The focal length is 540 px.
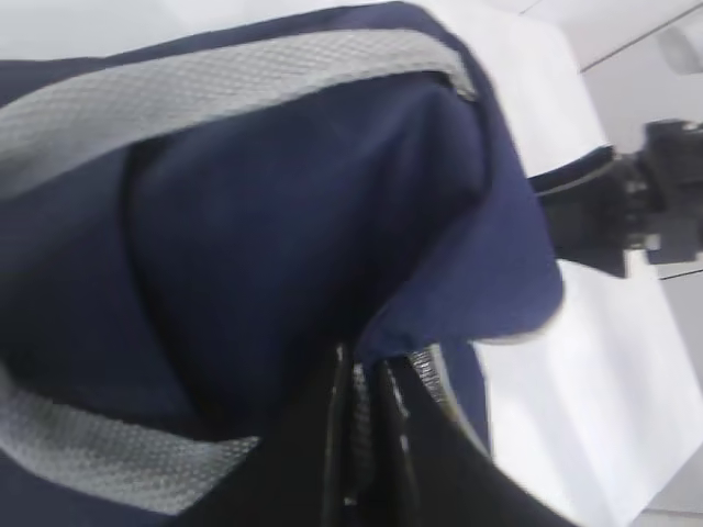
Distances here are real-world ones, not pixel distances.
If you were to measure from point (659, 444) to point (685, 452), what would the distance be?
0.07m

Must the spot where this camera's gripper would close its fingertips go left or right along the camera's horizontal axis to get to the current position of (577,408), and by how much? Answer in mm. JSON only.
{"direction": "right", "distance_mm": 227}

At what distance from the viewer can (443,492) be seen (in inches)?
2.64

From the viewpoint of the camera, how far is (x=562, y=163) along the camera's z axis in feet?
2.21

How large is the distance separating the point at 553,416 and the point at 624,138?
1.616 feet

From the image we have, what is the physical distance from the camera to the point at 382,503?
0.09 m

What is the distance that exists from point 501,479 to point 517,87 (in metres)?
0.65

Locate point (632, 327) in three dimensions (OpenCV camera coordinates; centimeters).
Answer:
(34.7, 10.2, 67.4)

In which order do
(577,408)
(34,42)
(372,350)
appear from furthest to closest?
(577,408) > (34,42) > (372,350)

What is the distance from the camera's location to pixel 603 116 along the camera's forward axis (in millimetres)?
836

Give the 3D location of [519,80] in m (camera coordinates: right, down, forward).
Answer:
(0.203, -0.200, 0.658)

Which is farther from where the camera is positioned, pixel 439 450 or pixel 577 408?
pixel 577 408

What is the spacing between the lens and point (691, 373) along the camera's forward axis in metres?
0.76

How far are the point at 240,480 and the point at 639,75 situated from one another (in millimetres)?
914

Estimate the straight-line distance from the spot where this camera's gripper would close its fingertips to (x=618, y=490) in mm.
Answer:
566

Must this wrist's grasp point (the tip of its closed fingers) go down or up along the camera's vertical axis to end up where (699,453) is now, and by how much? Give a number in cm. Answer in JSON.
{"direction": "down", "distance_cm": 24.4}

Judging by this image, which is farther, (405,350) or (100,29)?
(100,29)

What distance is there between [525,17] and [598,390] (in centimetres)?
47.2

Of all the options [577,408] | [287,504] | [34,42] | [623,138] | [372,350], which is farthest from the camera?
[623,138]

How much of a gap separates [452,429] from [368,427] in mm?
19

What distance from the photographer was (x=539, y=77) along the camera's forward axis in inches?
27.31

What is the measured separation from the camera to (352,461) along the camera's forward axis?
9.3 cm

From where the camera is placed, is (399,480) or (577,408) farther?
(577,408)

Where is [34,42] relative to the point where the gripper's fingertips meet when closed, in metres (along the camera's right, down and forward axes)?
(-0.182, -0.151, 0.189)

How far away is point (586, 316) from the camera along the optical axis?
2.009ft

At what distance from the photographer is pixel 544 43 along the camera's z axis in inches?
28.58

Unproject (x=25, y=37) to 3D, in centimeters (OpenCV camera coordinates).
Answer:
(-18.3, -11.7, 30.6)
